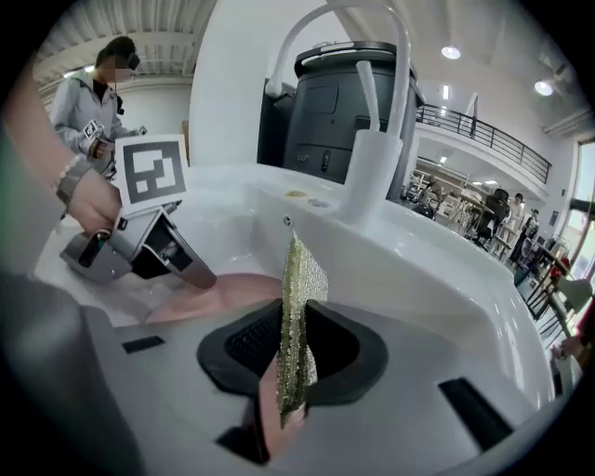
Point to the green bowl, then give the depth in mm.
There isn't a green bowl in this view.
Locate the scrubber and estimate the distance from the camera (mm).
(304, 271), 113 millimeters
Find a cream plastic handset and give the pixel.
This photo doesn't show any cream plastic handset.
